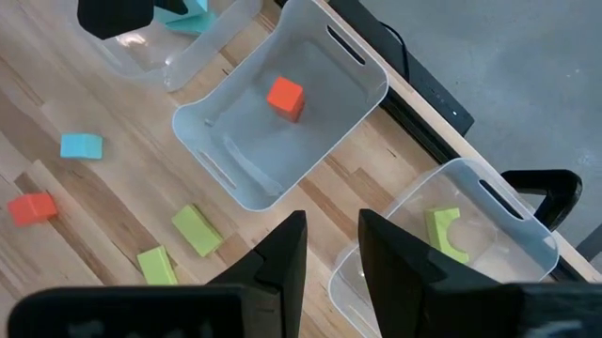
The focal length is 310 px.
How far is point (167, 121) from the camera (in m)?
0.402
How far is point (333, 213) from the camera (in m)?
0.382
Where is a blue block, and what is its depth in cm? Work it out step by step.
Pixel: (80, 145)
Edge pixels: (81, 133), (81, 158)
Size in pixels = 158 − 133 = 25 px
Physical size ≈ 3.0 cm
Depth = focal length × physical size ÷ size in pixels = 310 × 3.0 ÷ 25 = 37.2 cm
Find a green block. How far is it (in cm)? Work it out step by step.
Pixel: (189, 221)
Edge pixels: (180, 211), (214, 250)
Size in pixels = √((214 − 180)² + (250 − 211)²) = 52 px
Physical size ≈ 6.3 cm
Depth = focal length × physical size ÷ size in pixels = 310 × 6.3 ÷ 52 = 37.6 cm
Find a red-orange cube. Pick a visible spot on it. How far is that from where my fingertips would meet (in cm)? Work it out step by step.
Where the fingertips would meet: at (336, 221), depth ≈ 10.9 cm
Red-orange cube: at (32, 207), depth ≈ 36.6 cm
Ahead = object depth − fingertip depth = 36.6 − 10.9 = 25.7 cm
Right of the fingertips ≈ -34.4 cm
Down from the fingertips ≈ 2.8 cm
Total distance = √(ahead² + right² + down²) = √(25.7² + (-34.4)² + 2.8²) = 43.0 cm
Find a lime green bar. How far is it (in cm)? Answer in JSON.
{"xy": [439, 217], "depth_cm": 34.1}
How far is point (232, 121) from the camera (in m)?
0.393
